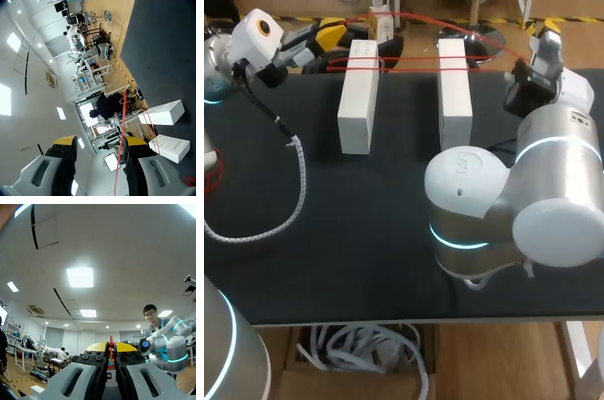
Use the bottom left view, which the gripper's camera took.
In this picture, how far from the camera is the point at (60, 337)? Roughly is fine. approx. 517cm
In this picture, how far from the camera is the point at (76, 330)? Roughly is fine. approx. 532cm
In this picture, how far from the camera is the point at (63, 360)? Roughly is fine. approx. 198cm
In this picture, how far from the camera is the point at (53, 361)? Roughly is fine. approx. 168cm
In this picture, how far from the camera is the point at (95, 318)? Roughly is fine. approx. 384cm
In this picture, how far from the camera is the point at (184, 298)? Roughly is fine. approx. 231cm
